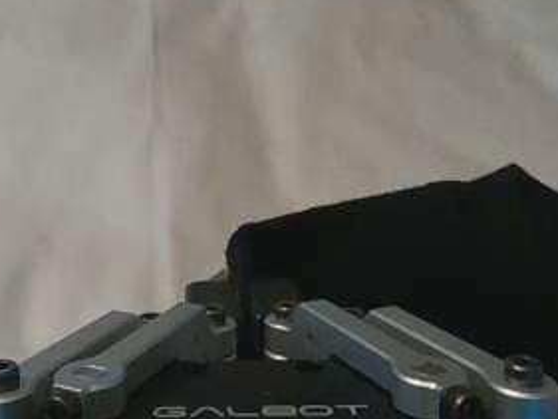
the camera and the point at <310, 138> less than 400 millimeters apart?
No
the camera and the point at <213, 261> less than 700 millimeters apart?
Yes
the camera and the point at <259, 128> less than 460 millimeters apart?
No
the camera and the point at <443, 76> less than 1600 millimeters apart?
Yes
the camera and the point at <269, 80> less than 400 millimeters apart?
No
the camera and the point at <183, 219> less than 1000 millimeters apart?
Yes
